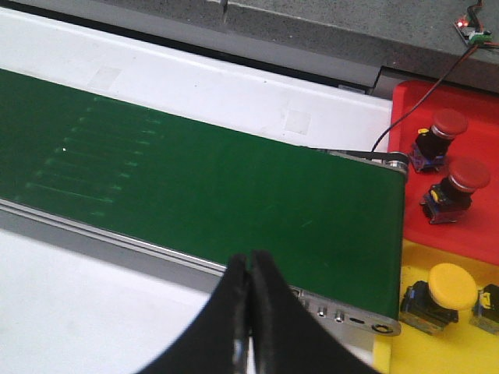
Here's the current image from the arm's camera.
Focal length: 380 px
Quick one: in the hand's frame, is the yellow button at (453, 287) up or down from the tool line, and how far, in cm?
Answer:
Target offset 11.6 cm down.
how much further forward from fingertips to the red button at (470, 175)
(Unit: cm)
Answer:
Looks like 25.1 cm.
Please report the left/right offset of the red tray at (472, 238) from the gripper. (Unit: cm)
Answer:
Best guess: 23.7 cm to the right.
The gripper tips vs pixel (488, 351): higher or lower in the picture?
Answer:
In the picture, the gripper tips appear higher than pixel (488, 351).
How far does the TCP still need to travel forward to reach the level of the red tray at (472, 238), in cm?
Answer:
That'd be 27.2 cm.
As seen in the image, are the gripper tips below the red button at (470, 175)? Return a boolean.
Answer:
True.
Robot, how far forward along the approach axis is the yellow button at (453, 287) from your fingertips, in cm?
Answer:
About 15.7 cm.
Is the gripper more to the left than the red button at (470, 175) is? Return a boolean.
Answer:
True
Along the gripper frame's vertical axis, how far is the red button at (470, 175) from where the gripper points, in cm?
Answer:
Go 5.7 cm down.
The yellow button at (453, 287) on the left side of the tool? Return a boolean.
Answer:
False
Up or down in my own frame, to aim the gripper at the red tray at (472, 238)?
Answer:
Move down.
